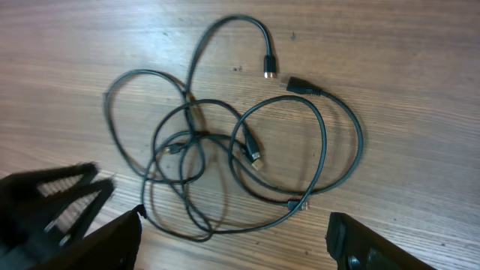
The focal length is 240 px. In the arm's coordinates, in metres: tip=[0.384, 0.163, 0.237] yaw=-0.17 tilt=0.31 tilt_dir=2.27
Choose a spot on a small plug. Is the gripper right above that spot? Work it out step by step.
Small plug: pixel (298, 86)
Going straight down, the gripper lands at: (281, 119)
Gap right in the image ≈ 0.021 m
Gap up in the image ≈ 0.044 m
Image right, in the arm's axes = (cos(yaw), sin(yaw)) = (cos(-0.17), sin(-0.17)) = (0.986, -0.169)
Image up, in the arm's axes = (-sin(yaw), cos(yaw)) = (0.169, 0.986)
Move = gap right * image right + gap up * image up = 0.021 * (0.986, -0.169) + 0.044 * (0.169, 0.986) = (0.028, 0.040) m
Target = tip + move = (0.384, 0.163) + (0.028, 0.040) = (0.412, 0.203) m
Distance to move = sqrt(0.028^2 + 0.040^2) = 0.049 m
Lined up (within 0.02 m)? 0.049 >= 0.02, so no
